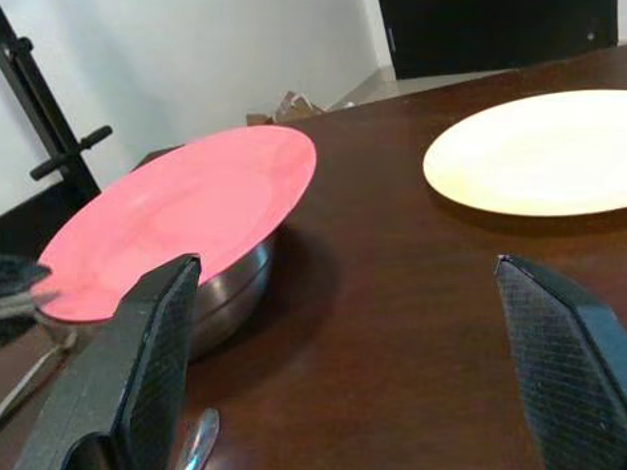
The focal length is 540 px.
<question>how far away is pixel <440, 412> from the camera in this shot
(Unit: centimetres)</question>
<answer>About 26.5cm.</answer>
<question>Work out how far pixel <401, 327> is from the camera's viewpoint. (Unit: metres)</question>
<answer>Close to 0.322m.</answer>
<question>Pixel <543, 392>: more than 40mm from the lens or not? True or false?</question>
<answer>True</answer>
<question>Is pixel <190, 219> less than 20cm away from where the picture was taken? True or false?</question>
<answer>False</answer>
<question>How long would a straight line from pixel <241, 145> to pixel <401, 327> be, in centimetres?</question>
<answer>Just about 19.9cm.</answer>
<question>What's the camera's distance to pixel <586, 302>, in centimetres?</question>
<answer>Pixel <586, 302> sits about 8.6cm away.</answer>
